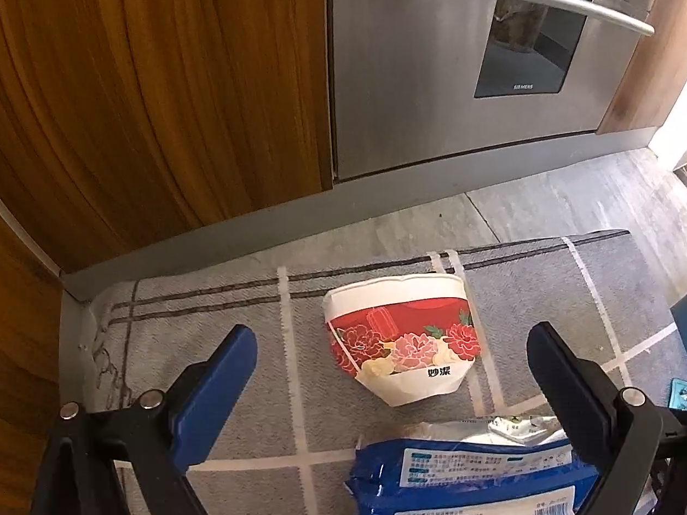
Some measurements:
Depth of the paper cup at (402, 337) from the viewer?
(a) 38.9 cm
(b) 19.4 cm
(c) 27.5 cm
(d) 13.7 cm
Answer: b
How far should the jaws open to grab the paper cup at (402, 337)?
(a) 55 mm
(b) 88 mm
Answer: b
